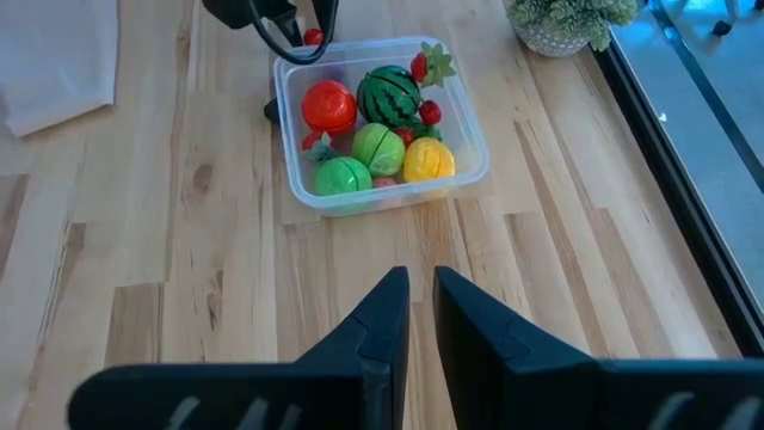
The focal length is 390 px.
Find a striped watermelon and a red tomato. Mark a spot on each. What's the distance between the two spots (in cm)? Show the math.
Striped watermelon: pixel (390, 92), depth ≈ 38.0 cm
Red tomato: pixel (328, 106), depth ≈ 40.2 cm
Gap across the image ≈ 6.5 cm
Depth gap = 40.2 - 38.0 = 2.2 cm
Total distance = √(gap across the image² + depth gap²) = √(6.5² + 2.2²) = 6.9 cm
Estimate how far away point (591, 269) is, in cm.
38.7
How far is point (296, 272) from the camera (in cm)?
36.0
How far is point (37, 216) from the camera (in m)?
0.36
